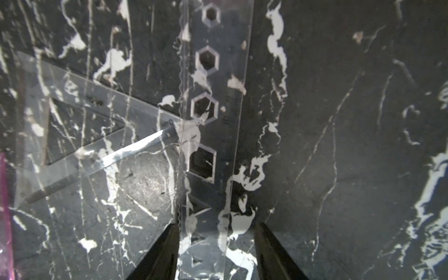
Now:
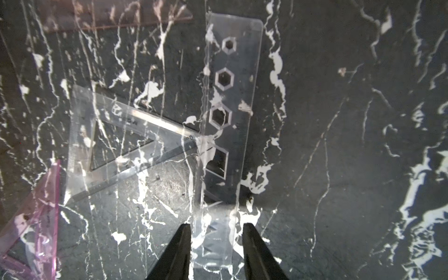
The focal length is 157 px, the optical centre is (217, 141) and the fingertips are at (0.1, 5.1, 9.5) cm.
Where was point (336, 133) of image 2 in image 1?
[346, 116]
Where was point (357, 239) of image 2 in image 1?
[365, 239]
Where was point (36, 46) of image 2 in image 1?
out of view
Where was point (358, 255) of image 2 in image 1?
[365, 257]
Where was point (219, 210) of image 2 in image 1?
[206, 211]
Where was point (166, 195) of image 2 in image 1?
[141, 195]
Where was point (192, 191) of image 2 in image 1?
[173, 189]
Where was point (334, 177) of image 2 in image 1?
[342, 170]
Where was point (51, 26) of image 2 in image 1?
out of view
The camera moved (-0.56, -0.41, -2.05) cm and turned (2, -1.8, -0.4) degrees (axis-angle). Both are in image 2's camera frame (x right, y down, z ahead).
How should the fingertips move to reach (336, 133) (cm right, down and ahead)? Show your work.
In image 1: (346, 116)
Lens distortion: small
Corrected for the turn = (346, 116) rotated by (-2, 1.8, 0.4) degrees = (354, 122)
Parallax in x = 354 - 336 = 18 px
Pixels from centre = 354 - 217 = 137 px
Depth = (focal length * move right - pixels from centre * move ahead) / parallax = (157 * (-0.56) - 137 * (-2.05)) / 18 = (-87.92 - (-280.85)) / 18 = 192.93 / 18 = 10.7 cm
Right of the camera = (x - centre x) * depth / focal length = (336 - 217) * 10.7 / 157 = 8.1 cm
Down from the camera = (y - centre y) * depth / focal length = (133 - 141) * 10.7 / 157 = -0.5 cm
Offset = (right, down, depth) - fingertips = (8.1, -0.5, 10.7) - (0.1, 5.1, 9.5) = (8.0, -5.6, 1.2) cm
Is that point where the fingertips would close? no
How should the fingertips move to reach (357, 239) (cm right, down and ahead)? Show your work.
In image 1: (365, 239)
Lens distortion: small
Corrected for the turn = (365, 239) rotated by (-2, 1.8, 0.4) degrees = (378, 251)
Parallax in x = 378 - 357 = 21 px
Pixels from centre = 378 - 217 = 161 px
Depth = (focal length * move right - pixels from centre * move ahead) / parallax = (157 * (-0.56) - 161 * (-2.05)) / 21 = (-87.92 - (-330.05)) / 21 = 242.13 / 21 = 11.5 cm
Right of the camera: about 10.3 cm
Down from the camera: about 6.7 cm
Offset = (right, down, depth) - fingertips = (10.3, 6.7, 11.5) - (0.1, 5.1, 9.5) = (10.2, 1.6, 2.0) cm
Is that point where the fingertips would close? no
